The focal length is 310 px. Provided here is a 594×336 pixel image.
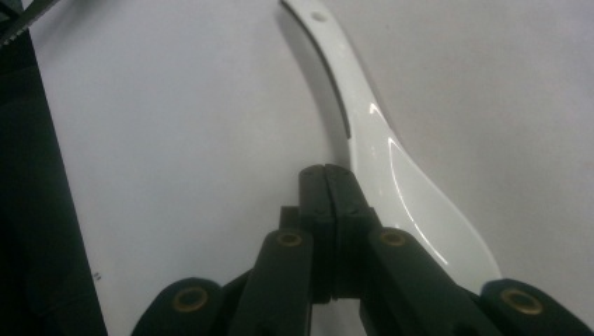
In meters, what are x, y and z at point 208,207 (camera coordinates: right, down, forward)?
(-0.034, 0.015, 0.118)

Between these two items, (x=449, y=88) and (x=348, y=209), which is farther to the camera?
(x=449, y=88)

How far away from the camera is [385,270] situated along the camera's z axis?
61 mm

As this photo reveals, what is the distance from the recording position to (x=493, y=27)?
125 millimetres

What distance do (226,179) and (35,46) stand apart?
0.348ft

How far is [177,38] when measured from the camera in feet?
0.43

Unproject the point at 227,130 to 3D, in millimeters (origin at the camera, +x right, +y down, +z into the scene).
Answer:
(-28, -15, 123)

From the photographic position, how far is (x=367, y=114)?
0.10 metres

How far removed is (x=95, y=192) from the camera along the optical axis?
121mm

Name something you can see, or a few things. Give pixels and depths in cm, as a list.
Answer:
- white spoon (392,168): 9.4 cm

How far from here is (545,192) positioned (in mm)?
113

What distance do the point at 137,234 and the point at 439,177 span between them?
0.381 ft

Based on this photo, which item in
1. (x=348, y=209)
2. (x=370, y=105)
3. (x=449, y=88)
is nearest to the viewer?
(x=348, y=209)

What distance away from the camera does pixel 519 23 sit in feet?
0.41

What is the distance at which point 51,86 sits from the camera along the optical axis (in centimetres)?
13.0

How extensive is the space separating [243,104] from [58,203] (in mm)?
129

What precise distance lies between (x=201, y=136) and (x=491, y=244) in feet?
0.37

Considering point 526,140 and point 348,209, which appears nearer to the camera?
point 348,209
